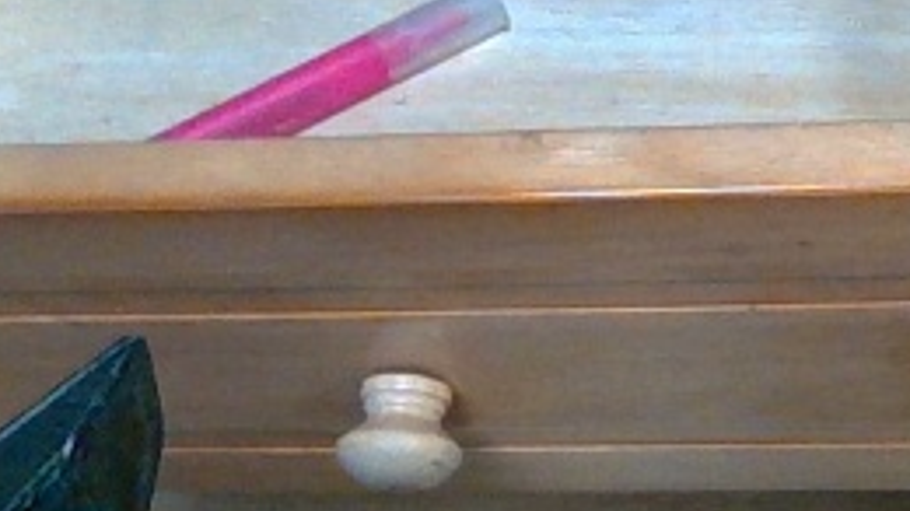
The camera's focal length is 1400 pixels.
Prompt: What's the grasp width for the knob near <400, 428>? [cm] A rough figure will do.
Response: 2 centimetres

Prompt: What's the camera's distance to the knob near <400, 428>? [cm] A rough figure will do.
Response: 27 centimetres

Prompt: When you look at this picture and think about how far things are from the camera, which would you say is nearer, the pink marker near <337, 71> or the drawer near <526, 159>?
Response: the drawer

